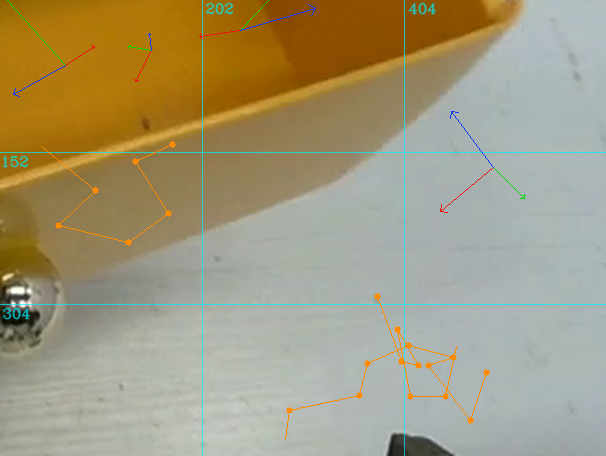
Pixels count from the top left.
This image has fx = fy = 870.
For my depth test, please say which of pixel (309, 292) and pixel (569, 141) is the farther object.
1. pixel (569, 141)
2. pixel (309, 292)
1.
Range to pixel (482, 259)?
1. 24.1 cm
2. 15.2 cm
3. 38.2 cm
3.
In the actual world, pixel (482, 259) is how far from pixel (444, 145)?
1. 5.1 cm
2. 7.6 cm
1.
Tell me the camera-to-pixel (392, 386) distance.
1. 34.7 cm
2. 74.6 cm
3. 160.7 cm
1.
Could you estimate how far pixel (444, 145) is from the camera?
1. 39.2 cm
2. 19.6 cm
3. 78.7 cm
1.
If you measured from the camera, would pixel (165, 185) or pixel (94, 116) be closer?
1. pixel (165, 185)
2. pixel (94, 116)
1.
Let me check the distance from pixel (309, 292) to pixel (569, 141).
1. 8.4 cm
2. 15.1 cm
2.
